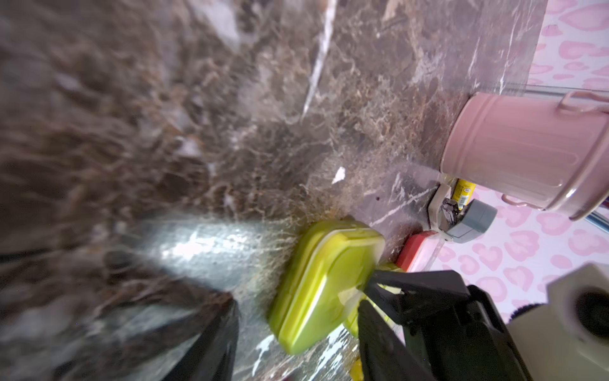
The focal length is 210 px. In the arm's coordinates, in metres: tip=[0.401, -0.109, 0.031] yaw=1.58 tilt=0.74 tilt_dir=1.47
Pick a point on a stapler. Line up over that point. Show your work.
Stapler: pixel (471, 221)
Going straight down, the gripper lands at: (270, 280)
Gap right in the image: about 0.261 m
Gap up in the image: about -0.074 m (measured in the arm's xy plane; from this camera angle, the point appears above the landing spot)
Image right, in the arm's axes = (cos(yaw), sin(yaw)) = (cos(1.58), sin(1.58)) = (-0.009, 1.000)
Image up, in the arm's axes = (-sin(yaw), cos(yaw)) = (-1.000, -0.009)
Move = gap right * image right + gap up * image up = 0.261 * (-0.009, 1.000) + (-0.074) * (-1.000, -0.009) = (0.072, 0.262) m
New position = tip + move = (0.401, -0.109) + (0.072, 0.262) = (0.473, 0.153) m
Distance to move = sqrt(0.072^2 + 0.262^2) = 0.272 m
Already lined up (within 0.02 m)? 0.272 >= 0.02, so no
